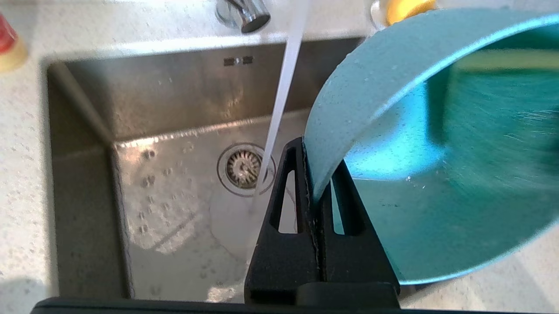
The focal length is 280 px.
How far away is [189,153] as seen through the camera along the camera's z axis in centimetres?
56.0

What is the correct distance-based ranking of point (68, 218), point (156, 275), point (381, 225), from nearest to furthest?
1. point (381, 225)
2. point (68, 218)
3. point (156, 275)

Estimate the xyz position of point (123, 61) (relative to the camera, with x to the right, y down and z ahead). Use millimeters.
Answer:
(-218, -139, 393)

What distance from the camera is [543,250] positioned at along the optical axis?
38.9 centimetres

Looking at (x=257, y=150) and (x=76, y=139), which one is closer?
(x=76, y=139)

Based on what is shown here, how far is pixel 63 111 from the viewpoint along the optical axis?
0.36 metres

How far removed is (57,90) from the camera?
363mm

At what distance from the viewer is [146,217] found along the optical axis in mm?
491

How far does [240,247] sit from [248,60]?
1.058 feet

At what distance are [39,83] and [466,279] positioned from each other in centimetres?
56.8

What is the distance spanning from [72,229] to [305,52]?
43.4cm

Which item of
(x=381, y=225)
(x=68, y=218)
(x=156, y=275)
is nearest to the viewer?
(x=381, y=225)

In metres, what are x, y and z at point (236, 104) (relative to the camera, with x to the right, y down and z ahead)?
(-0.087, -0.112, 0.563)

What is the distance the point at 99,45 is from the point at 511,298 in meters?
0.62

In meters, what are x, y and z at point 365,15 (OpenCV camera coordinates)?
(0.168, -0.286, 0.555)

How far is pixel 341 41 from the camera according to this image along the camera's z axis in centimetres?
51.6

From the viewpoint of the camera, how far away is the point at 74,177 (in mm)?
350

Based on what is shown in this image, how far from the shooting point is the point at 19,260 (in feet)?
0.81

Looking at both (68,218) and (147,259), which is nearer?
(68,218)

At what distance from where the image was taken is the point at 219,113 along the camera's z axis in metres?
0.57

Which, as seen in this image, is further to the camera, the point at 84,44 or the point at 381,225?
the point at 84,44

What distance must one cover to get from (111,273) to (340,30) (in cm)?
53.5

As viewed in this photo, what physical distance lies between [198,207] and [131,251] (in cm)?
12.7
